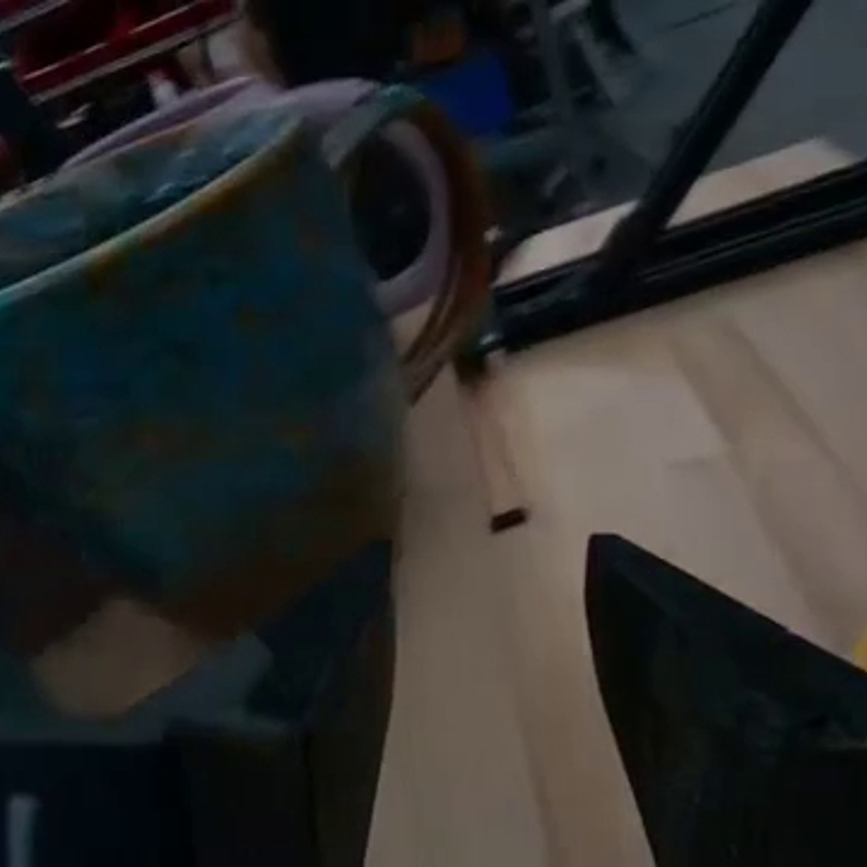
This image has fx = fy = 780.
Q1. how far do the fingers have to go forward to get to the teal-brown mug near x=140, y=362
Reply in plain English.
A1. 54 mm.

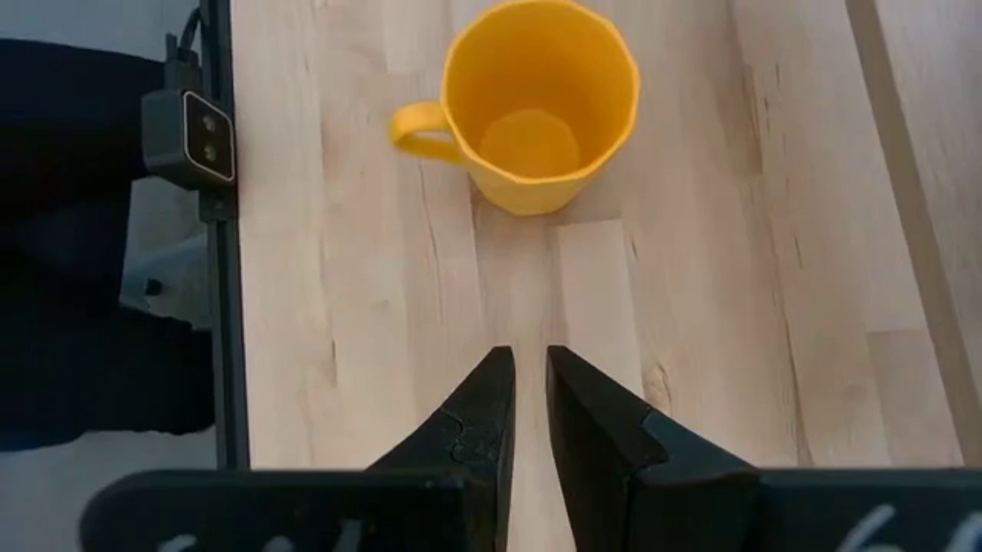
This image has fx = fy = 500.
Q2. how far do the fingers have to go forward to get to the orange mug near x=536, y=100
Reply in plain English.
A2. 225 mm.

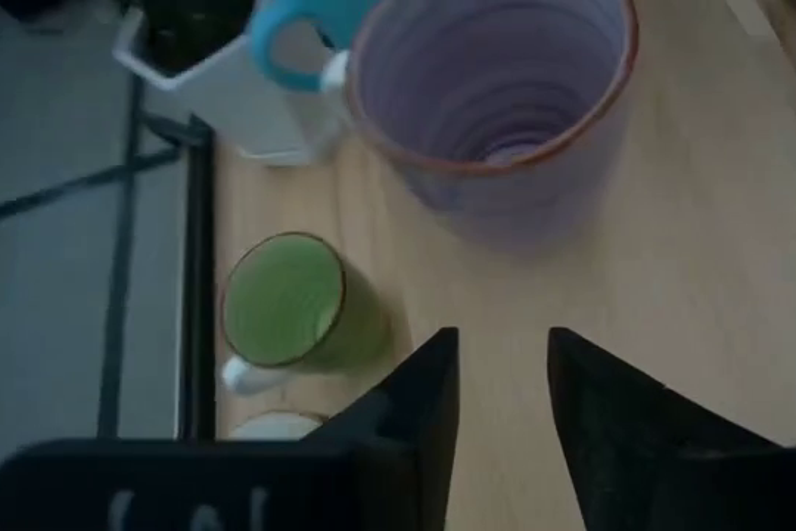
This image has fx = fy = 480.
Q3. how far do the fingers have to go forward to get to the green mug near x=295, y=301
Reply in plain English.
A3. 173 mm.

